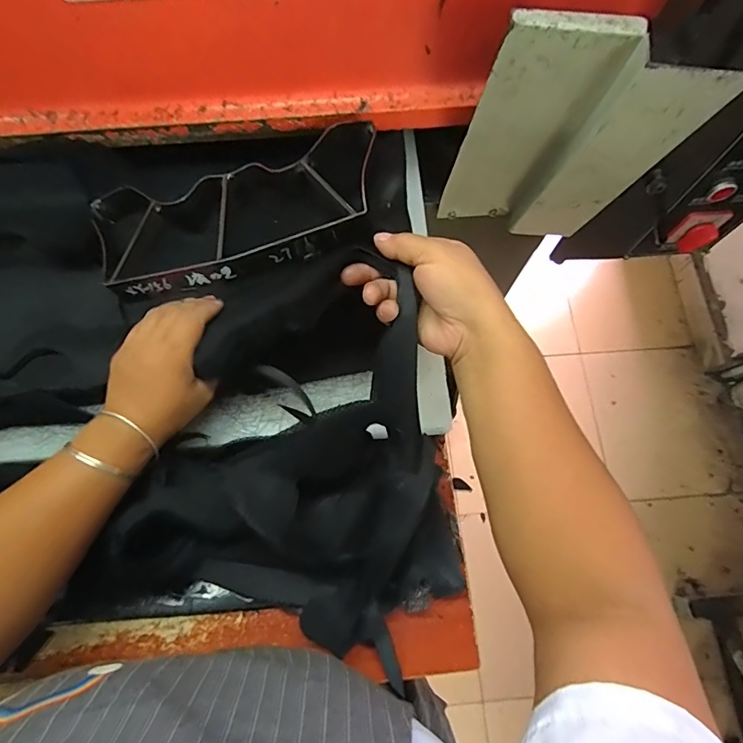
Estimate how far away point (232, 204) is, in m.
0.408
